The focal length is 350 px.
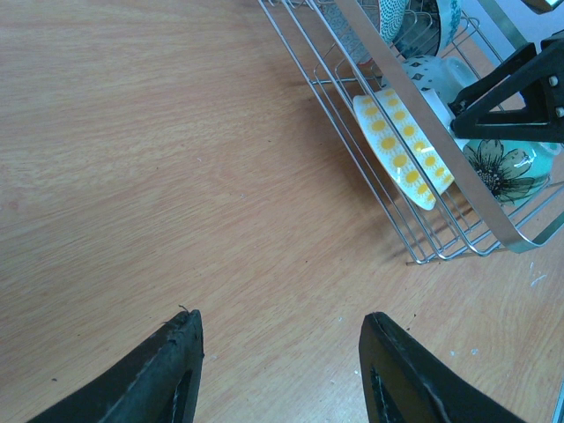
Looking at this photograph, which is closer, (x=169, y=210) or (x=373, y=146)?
(x=169, y=210)

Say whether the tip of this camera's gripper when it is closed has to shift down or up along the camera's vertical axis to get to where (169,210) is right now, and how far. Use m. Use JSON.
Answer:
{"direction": "up", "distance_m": 0.033}

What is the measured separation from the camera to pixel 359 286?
282 mm

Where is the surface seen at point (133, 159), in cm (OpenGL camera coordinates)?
(-10.1, 3.4, -23.9)

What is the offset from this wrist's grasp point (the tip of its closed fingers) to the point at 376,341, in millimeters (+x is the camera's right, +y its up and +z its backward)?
(23, 1, 11)

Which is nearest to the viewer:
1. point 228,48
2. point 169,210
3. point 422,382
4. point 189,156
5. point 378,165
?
point 422,382

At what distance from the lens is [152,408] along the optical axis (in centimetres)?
6.7

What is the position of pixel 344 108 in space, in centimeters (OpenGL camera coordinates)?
(7.1, 11.0, -37.8)

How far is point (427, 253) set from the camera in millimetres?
339

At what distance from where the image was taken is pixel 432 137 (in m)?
0.241

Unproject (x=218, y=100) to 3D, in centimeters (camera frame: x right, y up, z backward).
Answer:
(-5.2, 9.5, -30.0)

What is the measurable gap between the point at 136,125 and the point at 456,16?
350mm

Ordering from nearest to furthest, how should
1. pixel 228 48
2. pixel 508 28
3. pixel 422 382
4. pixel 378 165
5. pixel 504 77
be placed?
pixel 422 382, pixel 504 77, pixel 228 48, pixel 378 165, pixel 508 28

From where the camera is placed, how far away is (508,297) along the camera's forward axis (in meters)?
0.369

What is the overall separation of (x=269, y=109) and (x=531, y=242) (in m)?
0.232

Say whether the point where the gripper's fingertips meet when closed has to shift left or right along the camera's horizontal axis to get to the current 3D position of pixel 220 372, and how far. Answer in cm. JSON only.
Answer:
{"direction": "left", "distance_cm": 3.6}

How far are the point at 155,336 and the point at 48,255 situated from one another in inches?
6.01

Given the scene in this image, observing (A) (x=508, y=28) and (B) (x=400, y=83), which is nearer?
(B) (x=400, y=83)

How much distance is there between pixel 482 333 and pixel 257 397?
0.781 ft

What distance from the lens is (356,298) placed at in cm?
27.6

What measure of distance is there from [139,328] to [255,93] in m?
0.225

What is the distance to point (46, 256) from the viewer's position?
0.190 m

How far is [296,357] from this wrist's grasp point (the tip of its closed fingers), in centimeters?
15.2

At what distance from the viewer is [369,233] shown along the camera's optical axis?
31.4 cm

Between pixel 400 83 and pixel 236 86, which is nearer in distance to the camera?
pixel 400 83

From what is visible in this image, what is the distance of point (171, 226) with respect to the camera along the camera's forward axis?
0.231 metres

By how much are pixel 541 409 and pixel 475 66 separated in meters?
0.537
